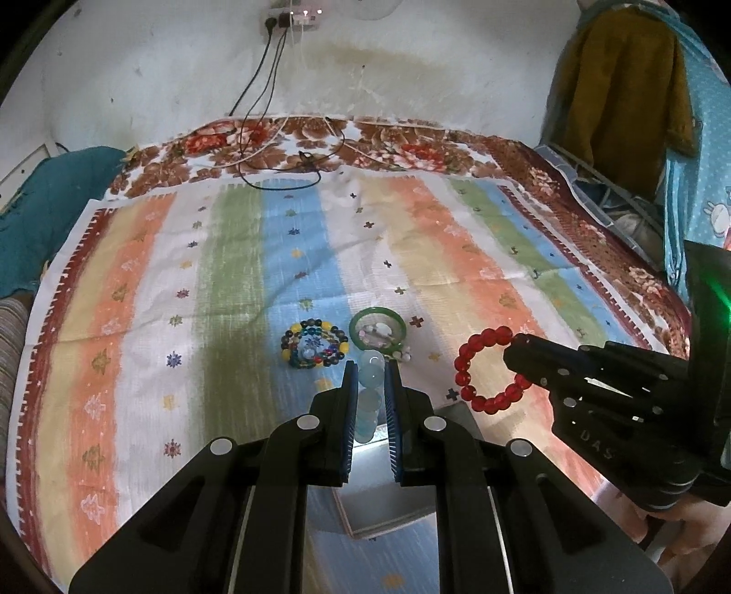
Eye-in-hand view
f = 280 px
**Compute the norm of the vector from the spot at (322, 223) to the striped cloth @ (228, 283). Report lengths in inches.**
Approximately 8 inches.

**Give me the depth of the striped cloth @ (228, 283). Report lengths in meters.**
Approximately 0.38 meters.

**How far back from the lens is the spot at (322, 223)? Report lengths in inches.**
Approximately 20 inches.

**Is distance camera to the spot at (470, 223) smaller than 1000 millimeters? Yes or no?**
Yes.

